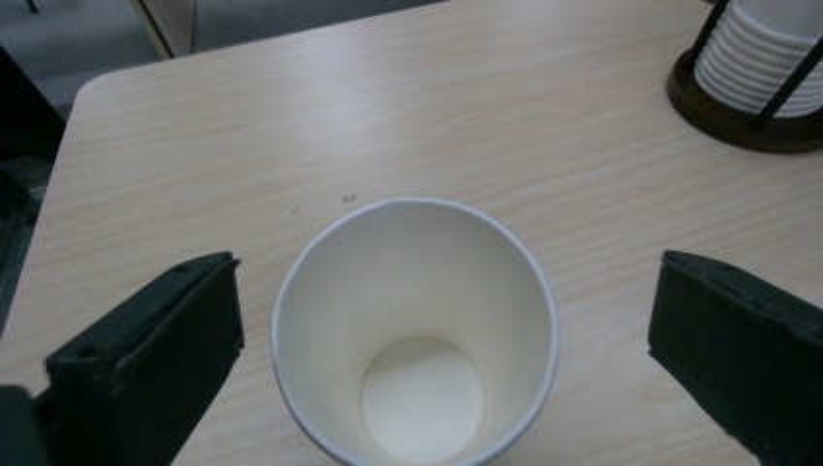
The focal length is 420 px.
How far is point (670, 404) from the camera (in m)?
0.177
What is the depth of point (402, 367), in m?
0.193
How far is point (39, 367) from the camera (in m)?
0.204
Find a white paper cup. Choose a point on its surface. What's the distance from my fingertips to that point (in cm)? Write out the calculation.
Where the fingertips would meet: at (447, 261), depth ~ 11.4 cm
White paper cup: at (416, 329), depth ~ 19.2 cm
Forward = object depth - fingertip depth = 19.2 - 11.4 = 7.8 cm
Right of the fingertips ~ -0.7 cm
Down from the fingertips ~ 3.6 cm
Total distance = sqrt(forward**2 + right**2 + down**2) = sqrt(7.8**2 + (-0.7)**2 + 3.6**2) = 8.6 cm
